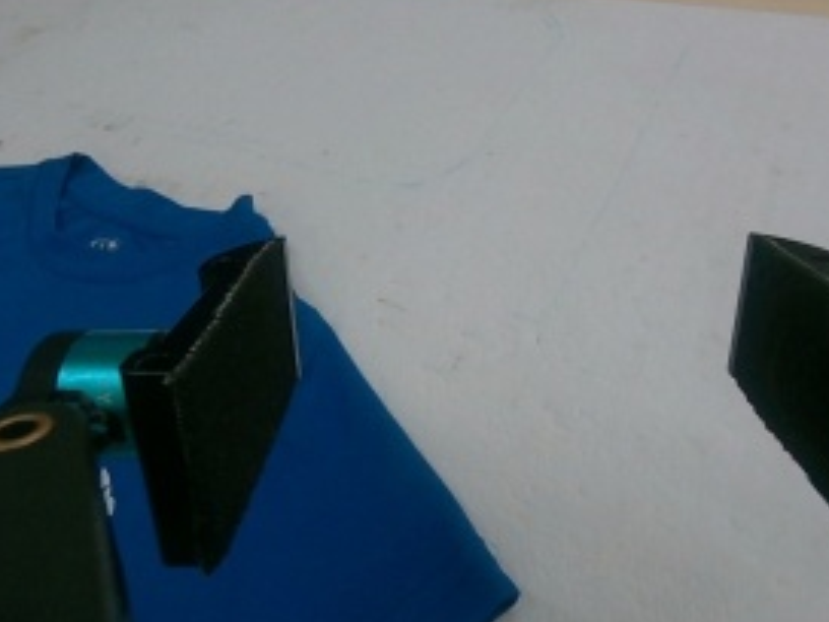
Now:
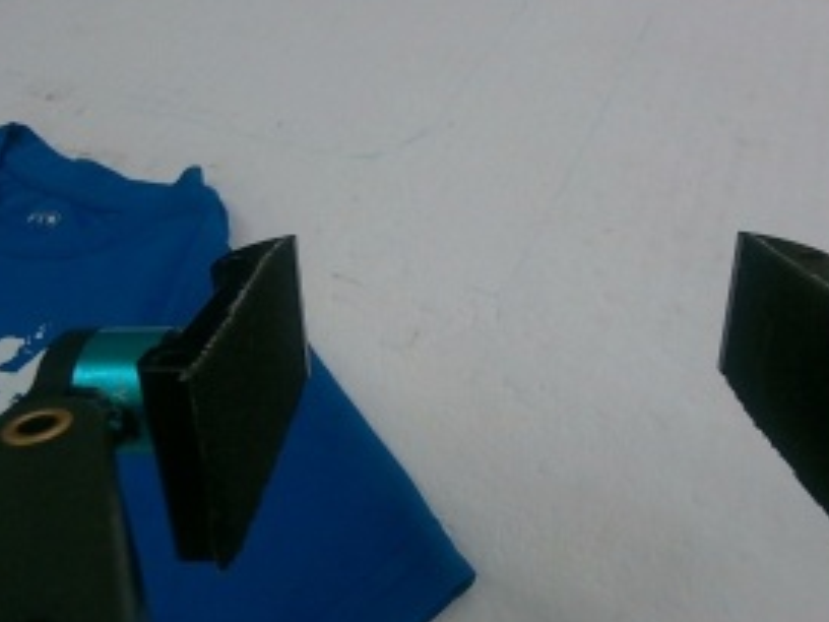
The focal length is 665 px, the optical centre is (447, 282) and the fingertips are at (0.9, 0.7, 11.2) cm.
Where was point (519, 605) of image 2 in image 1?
out of view
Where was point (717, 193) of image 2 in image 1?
[753, 222]
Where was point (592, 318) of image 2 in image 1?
[630, 344]
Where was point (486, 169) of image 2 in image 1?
[525, 197]
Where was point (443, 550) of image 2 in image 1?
[487, 569]
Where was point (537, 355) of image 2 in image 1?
[577, 380]
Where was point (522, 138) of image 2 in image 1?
[560, 167]
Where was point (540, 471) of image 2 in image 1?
[581, 492]
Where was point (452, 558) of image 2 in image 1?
[496, 577]
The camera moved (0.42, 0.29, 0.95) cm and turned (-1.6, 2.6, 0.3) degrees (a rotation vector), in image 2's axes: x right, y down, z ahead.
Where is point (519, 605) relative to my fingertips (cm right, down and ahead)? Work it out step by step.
Match in image 1: out of view, so can't triangulate
Estimated depth ≈ 17.0 cm
Right of the camera = (x − centre x) × depth / focal length = (519 − 447) × 17.0 / 665 = 1.8 cm
Down from the camera = (y − centre y) × depth / focal length = (605 − 282) × 17.0 / 665 = 8.3 cm
Offset = (right, down, depth) − fingertips = (1.8, 8.3, 17.0) − (0.9, 0.7, 11.2) = (0.9, 7.6, 5.8) cm
Between the fingers? no
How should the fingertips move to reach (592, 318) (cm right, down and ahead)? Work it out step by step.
Match in image 1: (630, 344)
Lens distortion: small
Corrected for the turn = (630, 344) rotated by (1.6, -2.6, -0.3) degrees = (598, 324)
Disparity in x = 598 − 592 = 6 px, too small to triangulate
Estimated depth ≈ 22.6 cm
Right of the camera = (x − centre x) × depth / focal length = (592 − 447) × 22.6 / 665 = 4.9 cm
Down from the camera = (y − centre y) × depth / focal length = (318 − 282) × 22.6 / 665 = 1.2 cm
Offset = (right, down, depth) − fingertips = (4.9, 1.2, 22.6) − (0.9, 0.7, 11.2) = (4.0, 0.5, 11.4) cm
Between the fingers? no
